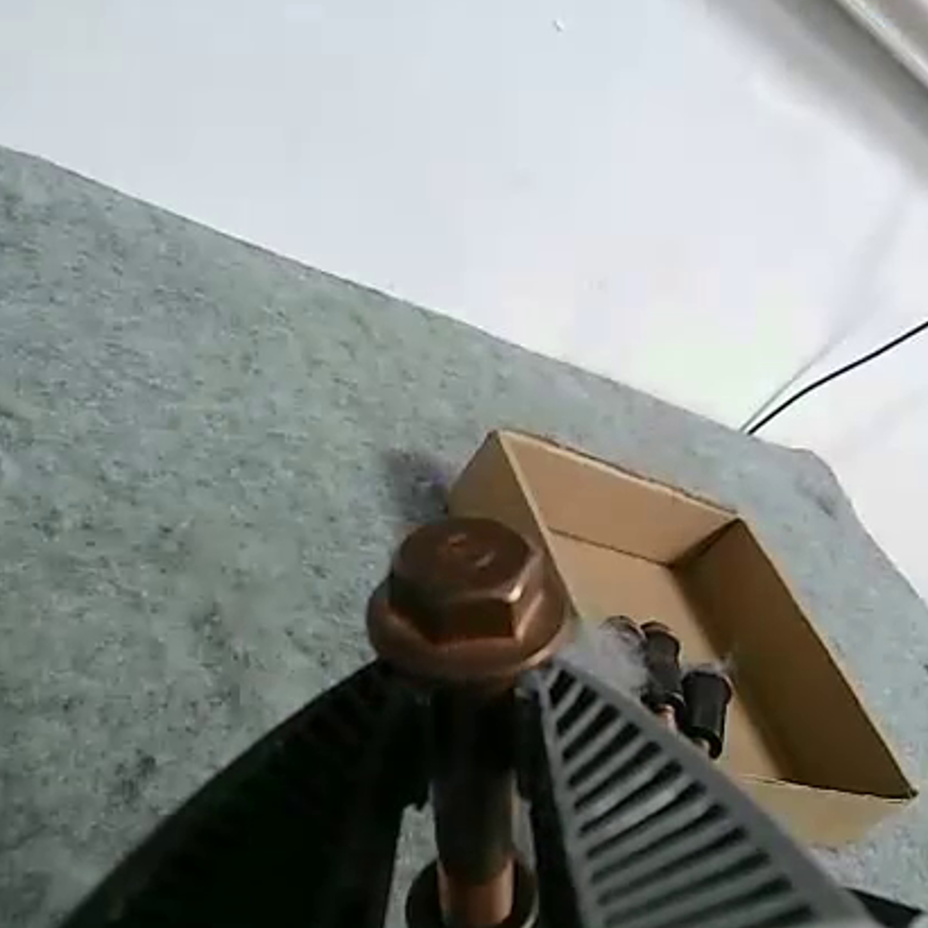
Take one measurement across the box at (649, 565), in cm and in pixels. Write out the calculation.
True size ≈ 20.5 cm
Edge pixels: (511, 433), (900, 805)
Size in pixels = √((900 - 511)² + (805 - 433)²) = 538 px
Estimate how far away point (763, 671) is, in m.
0.451
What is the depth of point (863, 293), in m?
0.705
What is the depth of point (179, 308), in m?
0.403
